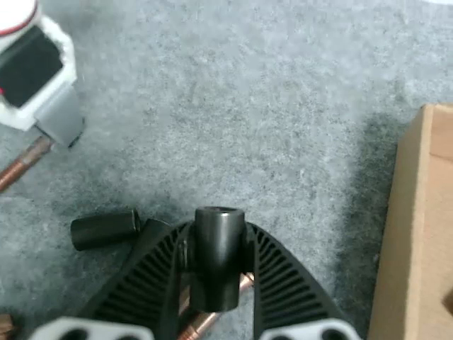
### Scanning the photo from top to bottom, do you reach the copper bolt located at (x=39, y=148) before the dark cylindrical metal sleeve located at (x=93, y=231)?
1. yes
2. no
1

### Treated as a south-up map, would the copper bolt located at (x=39, y=148) lie to the south of the dark cylindrical metal sleeve located at (x=93, y=231)?
1. yes
2. no
1

